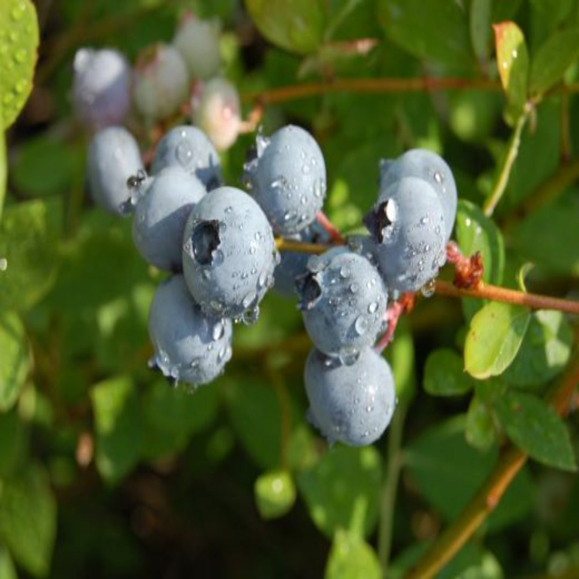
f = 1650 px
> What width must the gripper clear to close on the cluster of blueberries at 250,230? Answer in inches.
Approximately 1.6 in.
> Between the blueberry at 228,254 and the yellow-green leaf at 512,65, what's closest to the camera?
The blueberry is closer to the camera.
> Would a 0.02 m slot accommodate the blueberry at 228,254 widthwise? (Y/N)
Y
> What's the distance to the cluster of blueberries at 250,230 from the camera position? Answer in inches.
About 5.6 in from the camera.
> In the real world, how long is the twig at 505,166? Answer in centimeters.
My estimate is 1.1 cm.
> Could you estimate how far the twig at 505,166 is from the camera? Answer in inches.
The twig at 505,166 sits about 6.7 in away.
